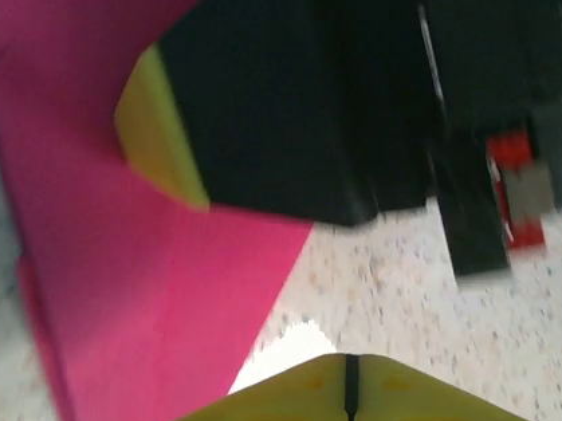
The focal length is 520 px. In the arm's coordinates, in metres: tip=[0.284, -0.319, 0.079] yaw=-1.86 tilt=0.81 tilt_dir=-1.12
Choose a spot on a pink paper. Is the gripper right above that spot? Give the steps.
Pink paper: at (150, 292)
Going straight down, the gripper lands at: (204, 316)
Error right in the image ≈ -0.016 m
Error up in the image ≈ 0.008 m
Image right, in the arm's axes = (cos(yaw), sin(yaw)) = (cos(-1.86), sin(-1.86)) = (-0.285, -0.958)
Image up, in the arm's axes = (-sin(yaw), cos(yaw)) = (0.958, -0.285)
Move = error right · image right + error up · image up = -0.016 · (-0.285, -0.958) + 0.008 · (0.958, -0.285) = (0.012, 0.013) m
New position = tip + move = (0.284, -0.319) + (0.012, 0.013) = (0.296, -0.306) m
Distance to move = √(0.012² + 0.013²) = 0.018 m
Lined up (within 0.02 m)? 0.018 < 0.02, so yes
